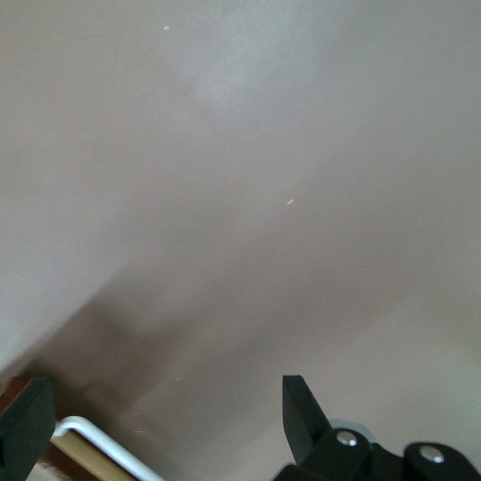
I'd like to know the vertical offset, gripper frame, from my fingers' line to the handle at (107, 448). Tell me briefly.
21.7 cm down relative to the gripper axis.

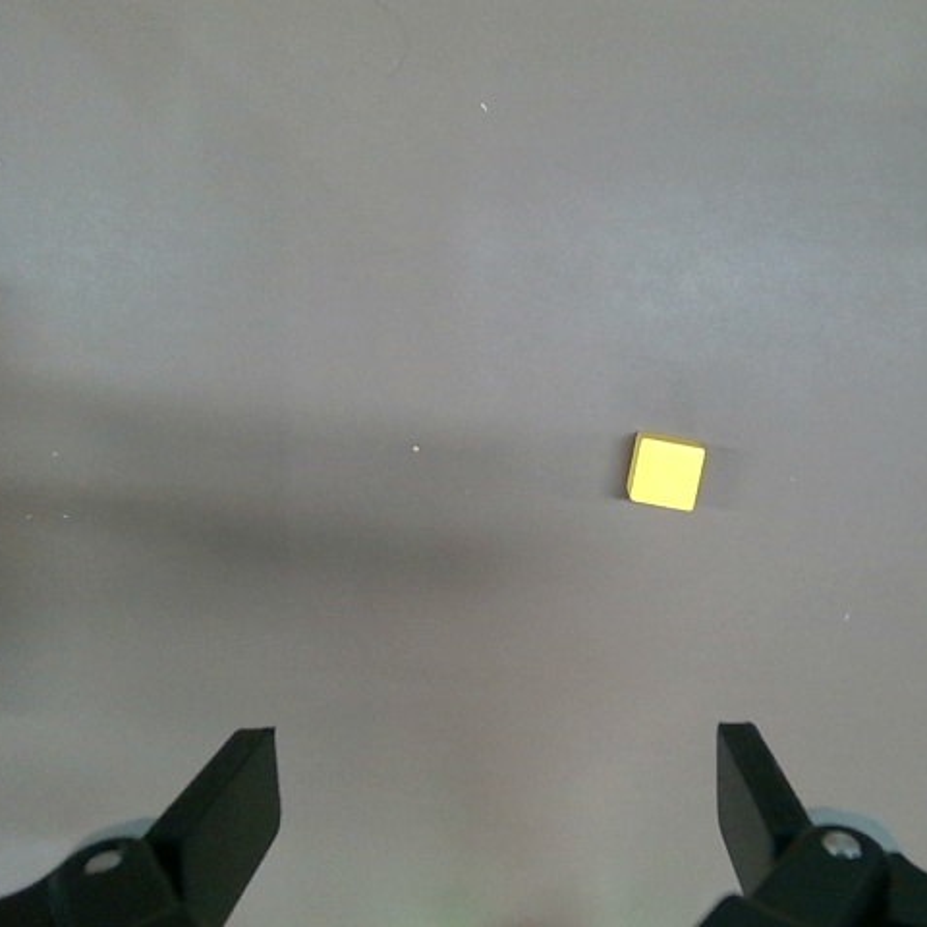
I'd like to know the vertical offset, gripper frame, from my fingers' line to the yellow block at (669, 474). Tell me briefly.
0.6 cm up relative to the gripper axis.

